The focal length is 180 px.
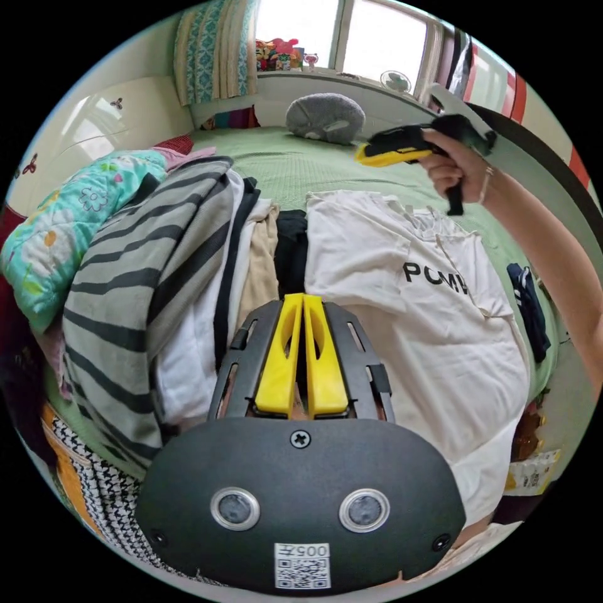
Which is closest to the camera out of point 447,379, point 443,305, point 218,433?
point 218,433

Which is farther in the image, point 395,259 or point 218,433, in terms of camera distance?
point 395,259

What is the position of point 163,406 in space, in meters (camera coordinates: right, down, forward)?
(-0.080, 0.057, 0.070)

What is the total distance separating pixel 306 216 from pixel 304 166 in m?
0.27

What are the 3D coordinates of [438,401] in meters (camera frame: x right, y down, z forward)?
(0.170, 0.121, 0.164)

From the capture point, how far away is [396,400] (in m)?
0.16

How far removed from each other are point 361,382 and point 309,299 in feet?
0.21

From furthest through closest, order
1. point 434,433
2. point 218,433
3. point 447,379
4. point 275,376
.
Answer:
point 447,379 → point 434,433 → point 275,376 → point 218,433

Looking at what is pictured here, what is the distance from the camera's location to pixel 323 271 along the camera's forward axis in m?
0.20

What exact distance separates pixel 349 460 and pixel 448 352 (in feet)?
0.80

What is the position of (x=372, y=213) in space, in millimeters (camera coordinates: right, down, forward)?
(135, -182, 304)

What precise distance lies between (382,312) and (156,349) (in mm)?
211

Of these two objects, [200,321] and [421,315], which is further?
[421,315]

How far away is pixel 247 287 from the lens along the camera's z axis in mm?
128

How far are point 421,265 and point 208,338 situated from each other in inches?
12.35

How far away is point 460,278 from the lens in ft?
0.84

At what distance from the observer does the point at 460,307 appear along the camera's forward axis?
22.5cm

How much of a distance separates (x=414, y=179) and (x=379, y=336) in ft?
2.33

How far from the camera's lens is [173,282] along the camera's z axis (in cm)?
8.0

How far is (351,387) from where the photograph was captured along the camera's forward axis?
0.222ft

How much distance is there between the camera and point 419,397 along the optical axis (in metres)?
0.17

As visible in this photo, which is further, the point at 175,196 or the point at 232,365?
the point at 175,196

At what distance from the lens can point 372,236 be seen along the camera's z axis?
26.2 cm
